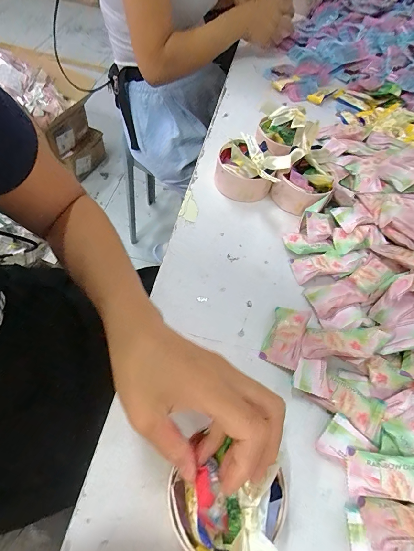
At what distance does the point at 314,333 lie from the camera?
303mm

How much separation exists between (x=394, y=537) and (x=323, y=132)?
54.5 cm

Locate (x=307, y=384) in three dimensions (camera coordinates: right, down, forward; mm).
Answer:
(95, 103, 275)

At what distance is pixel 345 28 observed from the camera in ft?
2.421

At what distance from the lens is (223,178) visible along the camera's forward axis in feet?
1.309

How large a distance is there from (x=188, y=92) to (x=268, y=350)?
69.5 cm

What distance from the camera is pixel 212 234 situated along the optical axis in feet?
1.234

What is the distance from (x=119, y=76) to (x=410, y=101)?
0.675 m

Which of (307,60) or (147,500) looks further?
(307,60)

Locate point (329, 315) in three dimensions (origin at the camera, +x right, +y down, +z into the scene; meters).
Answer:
(0.137, 0.044, 0.323)

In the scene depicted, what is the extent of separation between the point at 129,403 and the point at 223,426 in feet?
0.217

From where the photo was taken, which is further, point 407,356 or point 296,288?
point 296,288

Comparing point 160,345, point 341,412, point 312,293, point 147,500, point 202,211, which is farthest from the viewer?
point 202,211

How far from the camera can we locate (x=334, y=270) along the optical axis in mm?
349

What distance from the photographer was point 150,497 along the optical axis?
226 mm

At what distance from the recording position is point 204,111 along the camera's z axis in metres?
0.747

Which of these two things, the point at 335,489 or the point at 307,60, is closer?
the point at 335,489

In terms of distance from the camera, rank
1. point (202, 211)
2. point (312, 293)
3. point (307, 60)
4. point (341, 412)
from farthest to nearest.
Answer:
point (307, 60)
point (202, 211)
point (312, 293)
point (341, 412)

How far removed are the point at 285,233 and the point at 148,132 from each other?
0.543m

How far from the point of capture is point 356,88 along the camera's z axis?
62.9 centimetres

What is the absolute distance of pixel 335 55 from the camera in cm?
67.3

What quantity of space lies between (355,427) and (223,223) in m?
0.266

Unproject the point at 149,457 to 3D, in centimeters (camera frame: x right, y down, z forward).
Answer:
(-4.7, 15.0, 23.9)
